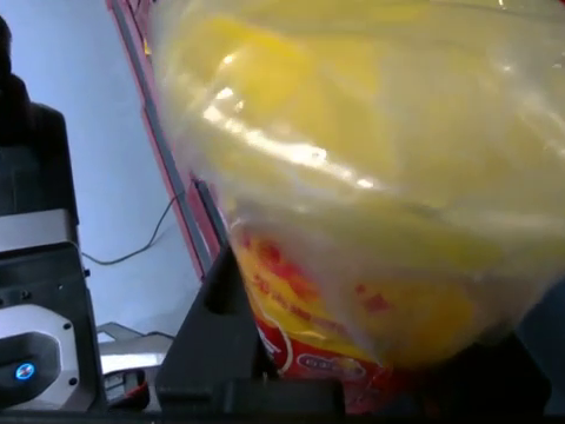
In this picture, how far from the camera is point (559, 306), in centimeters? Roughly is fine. 26 cm
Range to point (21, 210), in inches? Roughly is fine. 23 in
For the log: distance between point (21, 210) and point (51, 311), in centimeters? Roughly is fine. 16 cm
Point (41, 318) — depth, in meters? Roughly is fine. 0.54 m
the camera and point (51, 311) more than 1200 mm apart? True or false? False
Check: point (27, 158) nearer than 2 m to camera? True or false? True
